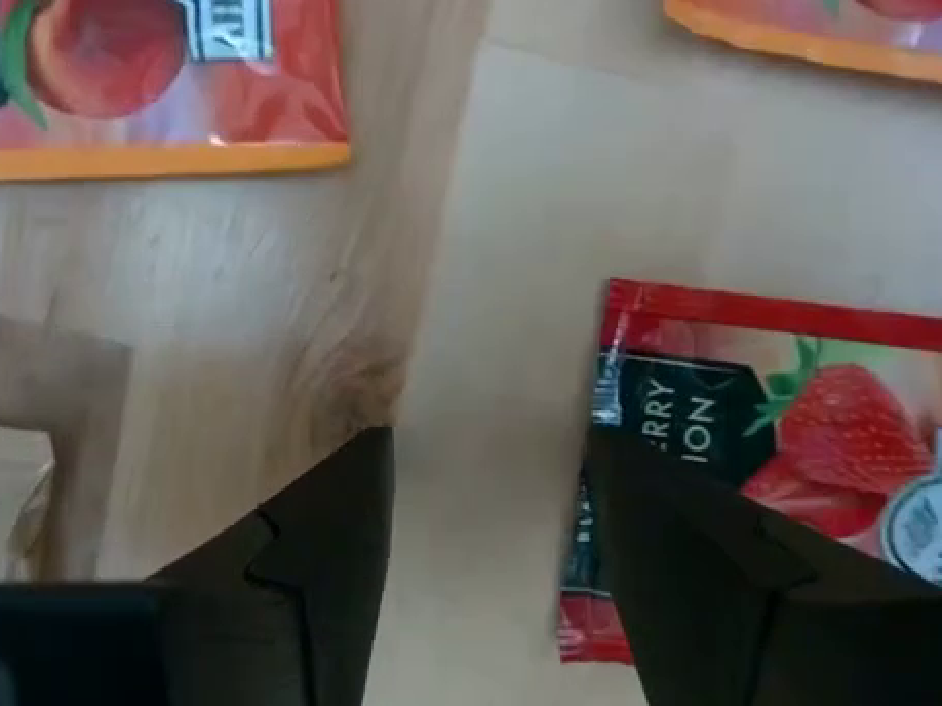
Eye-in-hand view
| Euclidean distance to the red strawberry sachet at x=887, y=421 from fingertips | 7 centimeters |
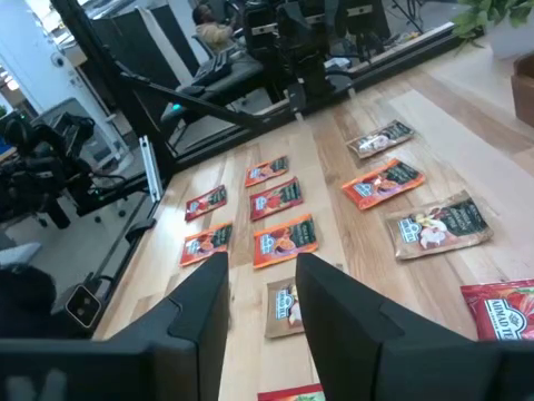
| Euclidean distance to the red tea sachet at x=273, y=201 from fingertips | 40 centimeters |
